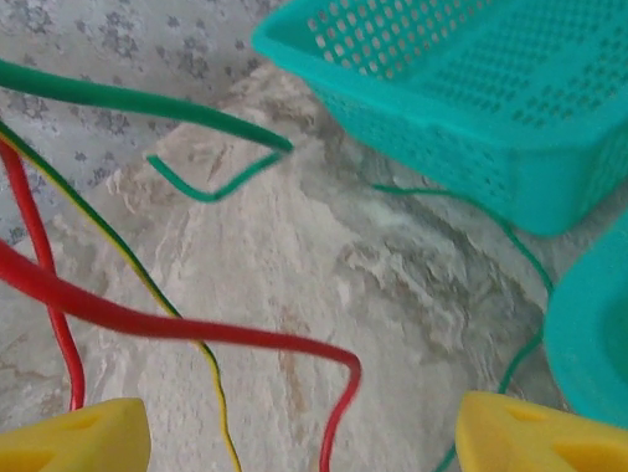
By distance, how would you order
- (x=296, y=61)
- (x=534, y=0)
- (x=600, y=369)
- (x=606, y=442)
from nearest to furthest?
(x=606, y=442) < (x=600, y=369) < (x=296, y=61) < (x=534, y=0)

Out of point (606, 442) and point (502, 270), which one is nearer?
point (606, 442)

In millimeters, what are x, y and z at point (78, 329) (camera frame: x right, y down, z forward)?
(-182, 73, 367)

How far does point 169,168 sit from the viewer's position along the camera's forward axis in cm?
47.5

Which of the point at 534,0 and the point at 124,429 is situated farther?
the point at 534,0

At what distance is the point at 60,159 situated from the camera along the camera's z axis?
1.756 ft

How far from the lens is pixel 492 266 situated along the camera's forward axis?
0.900ft

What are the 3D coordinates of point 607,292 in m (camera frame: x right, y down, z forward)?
(0.079, 0.015, 0.133)

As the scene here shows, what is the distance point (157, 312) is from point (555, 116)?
307 mm

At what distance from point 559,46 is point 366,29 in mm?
147

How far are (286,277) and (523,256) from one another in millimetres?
145

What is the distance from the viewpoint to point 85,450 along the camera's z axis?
0.230 feet

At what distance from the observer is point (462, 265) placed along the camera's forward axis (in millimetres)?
282

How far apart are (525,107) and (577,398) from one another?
0.892 feet

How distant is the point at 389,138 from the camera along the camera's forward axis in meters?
0.325

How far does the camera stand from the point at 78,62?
1.644 ft

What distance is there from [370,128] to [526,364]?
181 millimetres

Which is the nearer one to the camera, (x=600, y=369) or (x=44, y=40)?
(x=600, y=369)

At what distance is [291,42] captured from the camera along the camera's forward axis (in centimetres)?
35.3

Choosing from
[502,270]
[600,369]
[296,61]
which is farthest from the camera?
[296,61]

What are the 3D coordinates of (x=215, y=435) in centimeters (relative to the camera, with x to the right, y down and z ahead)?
(-5.5, 11.1, 26.6)

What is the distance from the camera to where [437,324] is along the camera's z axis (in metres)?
0.263

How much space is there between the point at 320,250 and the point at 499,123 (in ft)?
0.537
